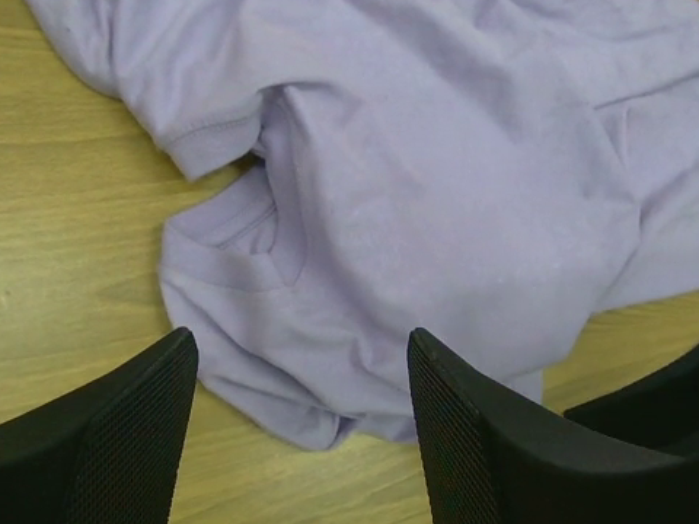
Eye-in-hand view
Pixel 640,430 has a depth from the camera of 28.5 centimeters.
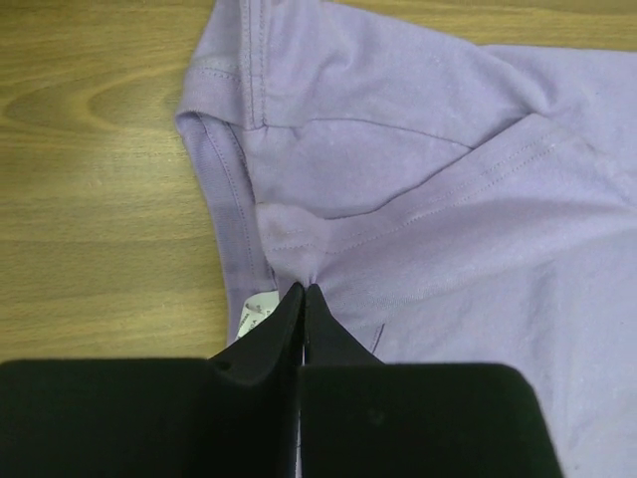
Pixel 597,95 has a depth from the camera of 21.3 centimeters.
